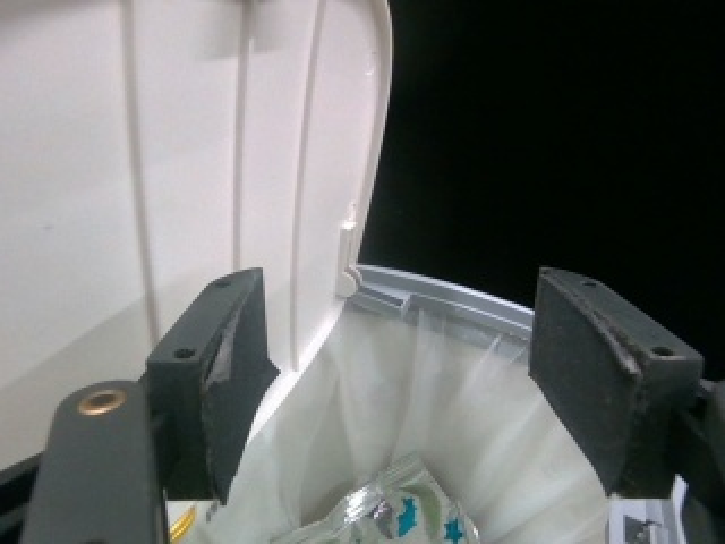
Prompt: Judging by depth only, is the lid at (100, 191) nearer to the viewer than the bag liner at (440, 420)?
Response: Yes.

